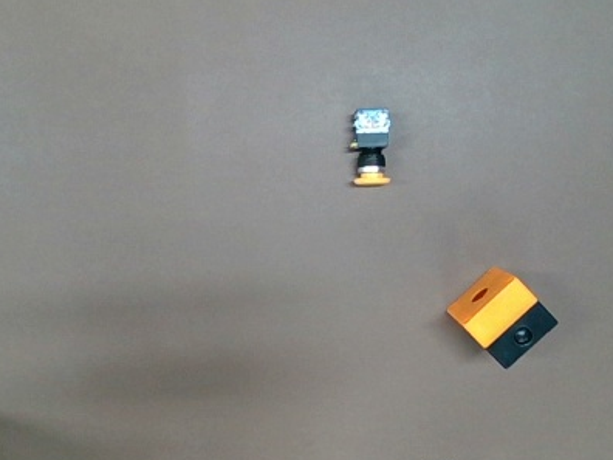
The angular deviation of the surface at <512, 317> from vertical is 89 degrees.
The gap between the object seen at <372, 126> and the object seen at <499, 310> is 0.142 m.
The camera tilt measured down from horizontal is 85 degrees.
